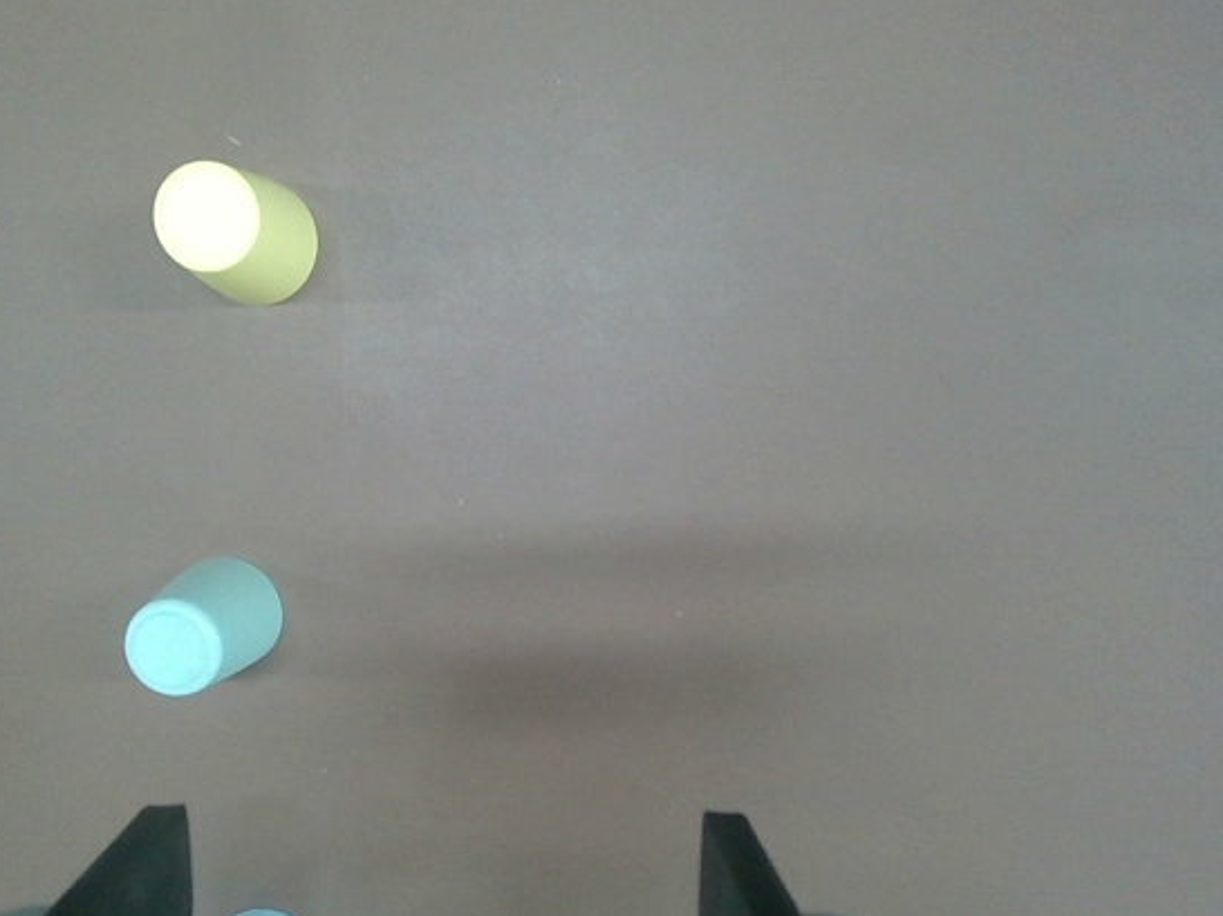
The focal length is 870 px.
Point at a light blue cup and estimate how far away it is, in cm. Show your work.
Location: (216, 619)
Edge pixels: (131, 665), (272, 587)
Span in pixels = sqrt((272 - 131)^2 + (665 - 587)^2) = 161 px
Actual span ≈ 9.9 cm
Distance from the camera = focal length * actual span / span in pixels = 870 * 9.9 / 161 = 53.5 cm
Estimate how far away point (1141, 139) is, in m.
0.50
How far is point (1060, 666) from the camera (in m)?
0.55
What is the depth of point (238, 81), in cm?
51.9
